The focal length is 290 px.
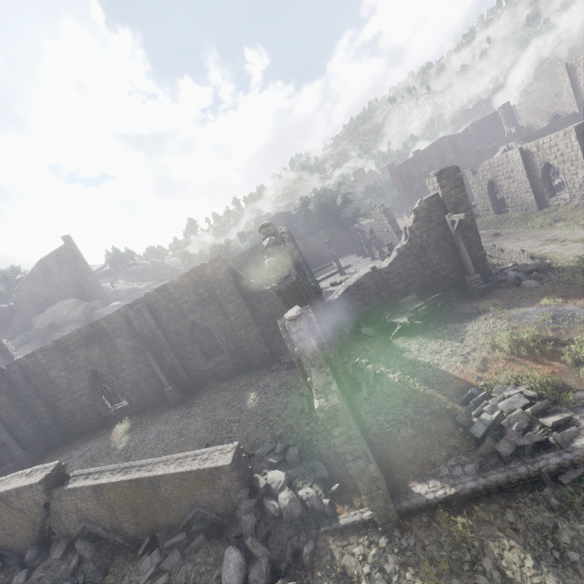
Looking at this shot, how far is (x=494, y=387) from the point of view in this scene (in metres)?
9.61

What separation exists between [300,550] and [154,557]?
4.73m

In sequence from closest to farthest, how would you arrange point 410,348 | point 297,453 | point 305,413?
point 297,453 → point 305,413 → point 410,348

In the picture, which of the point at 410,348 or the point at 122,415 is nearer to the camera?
the point at 410,348

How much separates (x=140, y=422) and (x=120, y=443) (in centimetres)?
158

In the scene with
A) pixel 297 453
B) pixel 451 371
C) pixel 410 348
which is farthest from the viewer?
pixel 410 348

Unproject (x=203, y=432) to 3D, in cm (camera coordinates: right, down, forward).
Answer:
(-418, 658, 1372)

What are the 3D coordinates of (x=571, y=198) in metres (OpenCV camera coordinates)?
(22.12, -7.40, 23.09)

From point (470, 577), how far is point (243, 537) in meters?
5.76

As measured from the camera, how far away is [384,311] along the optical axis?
18.0 metres

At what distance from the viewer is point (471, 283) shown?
15.8 m

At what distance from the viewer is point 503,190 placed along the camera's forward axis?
29.3 meters

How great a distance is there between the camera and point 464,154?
50625 mm

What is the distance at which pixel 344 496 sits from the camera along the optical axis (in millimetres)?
8570

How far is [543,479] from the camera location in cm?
696

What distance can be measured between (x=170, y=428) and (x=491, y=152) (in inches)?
2366

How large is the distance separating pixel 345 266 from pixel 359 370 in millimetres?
20953

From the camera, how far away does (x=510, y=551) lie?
248 inches

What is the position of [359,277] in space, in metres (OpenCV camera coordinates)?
(4.07, -0.86, 17.72)

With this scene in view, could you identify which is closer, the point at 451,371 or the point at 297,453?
the point at 297,453

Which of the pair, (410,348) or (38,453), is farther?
(38,453)

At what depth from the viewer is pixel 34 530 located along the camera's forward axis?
32.9ft

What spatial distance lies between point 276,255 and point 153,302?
1149 cm
